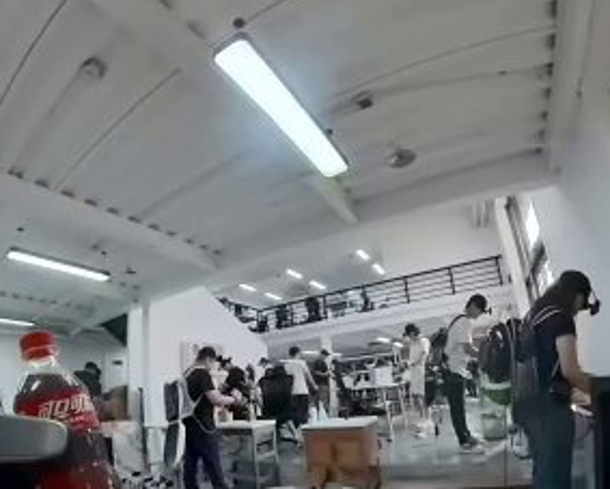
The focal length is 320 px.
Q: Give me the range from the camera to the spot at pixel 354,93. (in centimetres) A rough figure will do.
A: Approximately 206 centimetres.
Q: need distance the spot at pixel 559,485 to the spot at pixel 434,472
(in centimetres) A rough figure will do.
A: Looks like 138 centimetres.
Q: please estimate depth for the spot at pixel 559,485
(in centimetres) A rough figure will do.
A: Around 102 centimetres.
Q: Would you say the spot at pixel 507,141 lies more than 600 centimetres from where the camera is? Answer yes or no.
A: No
